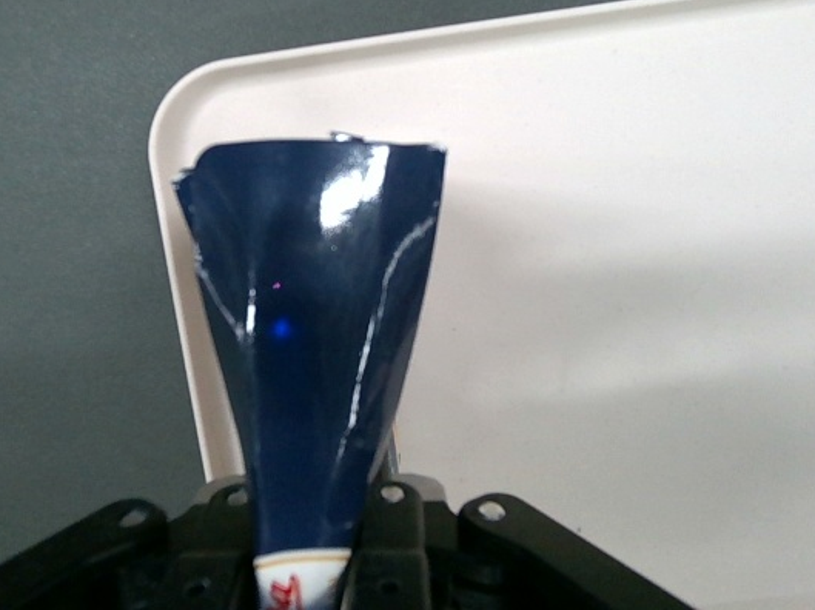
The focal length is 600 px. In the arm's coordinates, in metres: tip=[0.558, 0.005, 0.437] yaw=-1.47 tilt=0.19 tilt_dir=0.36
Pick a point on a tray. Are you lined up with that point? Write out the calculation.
Tray: at (635, 359)
Where the gripper would land: (323, 439)
Offset right in the image ≈ 0.106 m
Offset up in the image ≈ 0.012 m
Image right, in the arm's axes = (cos(yaw), sin(yaw)) = (cos(-1.47), sin(-1.47)) = (0.101, -0.995)
Image up, in the arm's axes = (-sin(yaw), cos(yaw)) = (0.995, 0.101)
Move = offset right × image right + offset up × image up = 0.106 × (0.101, -0.995) + 0.012 × (0.995, 0.101) = (0.023, -0.104) m
Goal = tip + move = (0.558, 0.005) + (0.023, -0.104) = (0.581, -0.099) m
Length of the move = √(0.023² + (-0.104)²) = 0.107 m
Lined up (within 0.02 m)? 0.107 ≥ 0.02, so no
